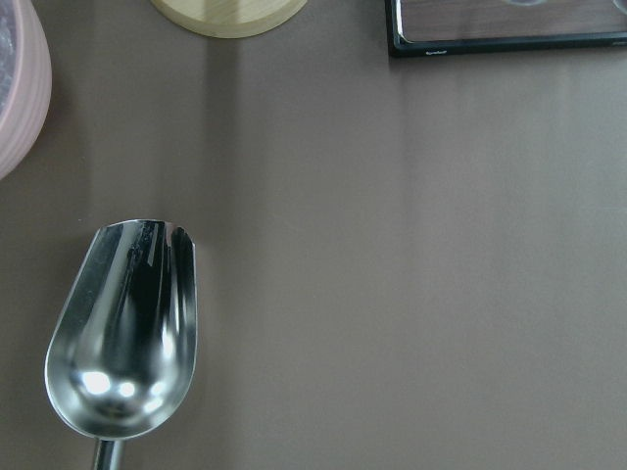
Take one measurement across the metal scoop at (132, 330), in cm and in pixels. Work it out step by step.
True span ≈ 14.7 cm
Edge pixels: (91, 437), (173, 227)
Span in pixels = √((173 − 91)² + (437 − 227)²) = 225 px
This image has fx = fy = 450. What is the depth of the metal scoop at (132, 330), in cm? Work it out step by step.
Distance = focal length × true span ÷ span in pixels = 450 × 14.7 ÷ 225 = 29.4 cm
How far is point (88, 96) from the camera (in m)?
0.337
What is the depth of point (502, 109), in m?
0.347
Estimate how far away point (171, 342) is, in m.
0.315
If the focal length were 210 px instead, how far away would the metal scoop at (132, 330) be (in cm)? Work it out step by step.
Distance = focal length × true span ÷ span in pixels = 210 × 14.7 ÷ 225 = 13.7 cm
